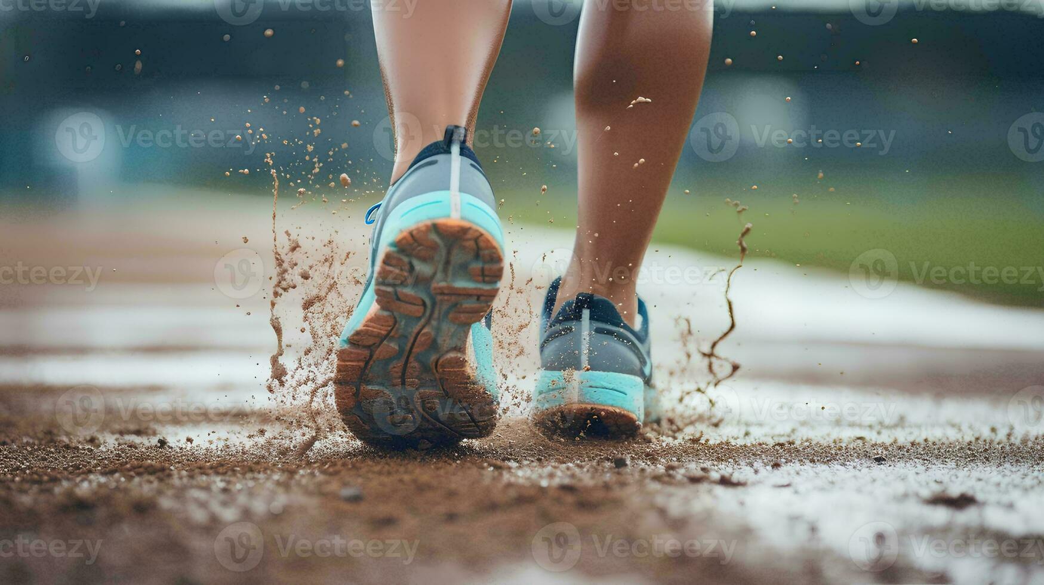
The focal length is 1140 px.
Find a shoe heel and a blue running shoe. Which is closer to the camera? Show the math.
Shoe heel: pixel (589, 403), depth: about 84.0 cm
Blue running shoe: pixel (425, 308), depth: about 71.6 cm
Depths: 71.6 < 84.0
Answer: blue running shoe
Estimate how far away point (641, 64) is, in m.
0.891
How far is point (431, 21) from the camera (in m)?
0.767
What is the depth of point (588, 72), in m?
0.915
